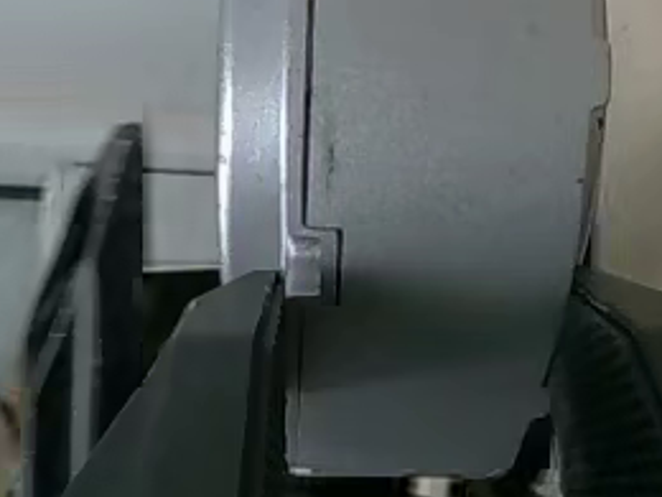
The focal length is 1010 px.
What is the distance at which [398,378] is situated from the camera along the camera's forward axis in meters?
0.10

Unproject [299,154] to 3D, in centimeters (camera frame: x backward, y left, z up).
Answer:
(-8.6, 0.3, 0.8)

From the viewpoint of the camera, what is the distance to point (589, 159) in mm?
87

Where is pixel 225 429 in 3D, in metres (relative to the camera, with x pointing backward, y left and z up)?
(-0.068, 0.007, -0.012)

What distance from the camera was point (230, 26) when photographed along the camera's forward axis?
9.7 centimetres

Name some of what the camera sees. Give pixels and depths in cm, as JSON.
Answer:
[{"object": "lid", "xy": [260, 59], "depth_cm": 9.7}]

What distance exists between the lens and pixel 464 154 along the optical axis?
0.09 meters

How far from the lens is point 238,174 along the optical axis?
0.10 metres

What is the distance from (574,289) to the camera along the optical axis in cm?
9.2

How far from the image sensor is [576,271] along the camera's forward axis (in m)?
0.10

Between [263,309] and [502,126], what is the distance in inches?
1.01

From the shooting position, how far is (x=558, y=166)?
8.7 centimetres
